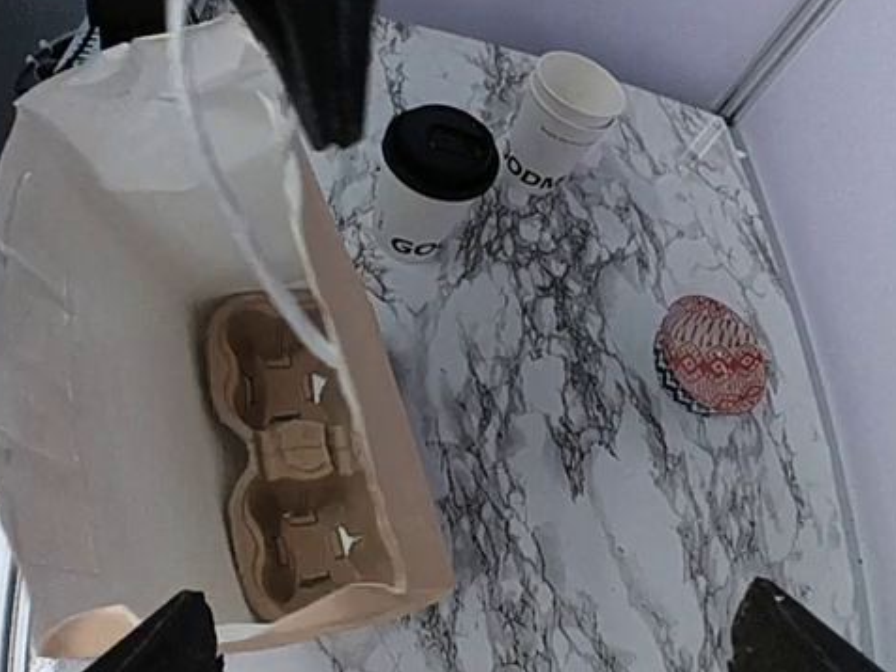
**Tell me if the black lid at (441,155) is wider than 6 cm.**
yes

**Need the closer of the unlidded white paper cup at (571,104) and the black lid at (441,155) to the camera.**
black lid

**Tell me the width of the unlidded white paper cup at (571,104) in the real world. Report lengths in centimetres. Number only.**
7.5

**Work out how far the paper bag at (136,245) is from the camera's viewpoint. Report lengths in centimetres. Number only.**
31.7

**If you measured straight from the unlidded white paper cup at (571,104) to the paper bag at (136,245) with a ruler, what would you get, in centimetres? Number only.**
36.9

